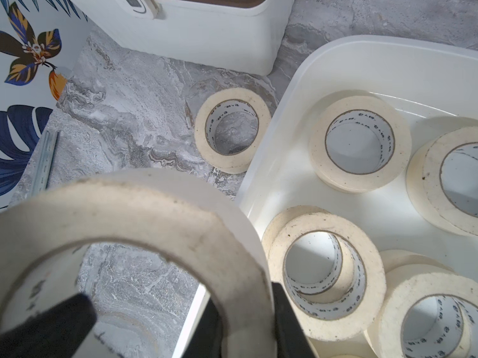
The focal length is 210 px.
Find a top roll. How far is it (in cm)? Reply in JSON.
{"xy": [360, 158], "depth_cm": 30.5}
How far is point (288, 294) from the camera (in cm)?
22.5
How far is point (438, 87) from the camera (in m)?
0.26
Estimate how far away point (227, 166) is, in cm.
31.4
